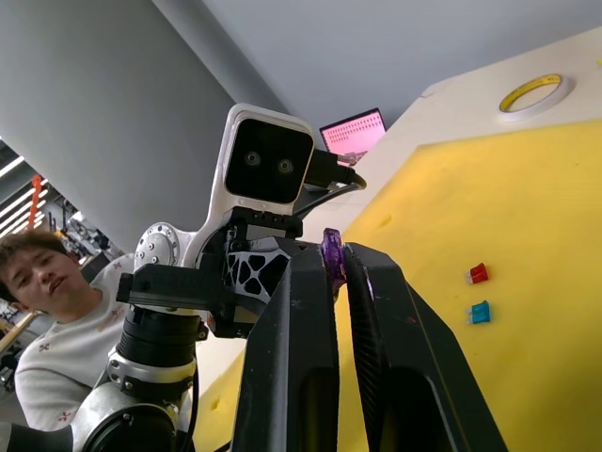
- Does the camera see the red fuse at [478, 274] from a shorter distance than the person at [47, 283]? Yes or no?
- Yes.
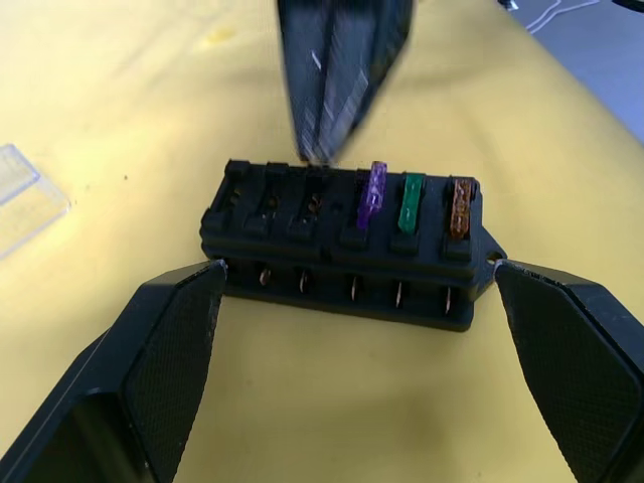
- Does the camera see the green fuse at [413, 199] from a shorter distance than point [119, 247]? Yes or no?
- Yes.
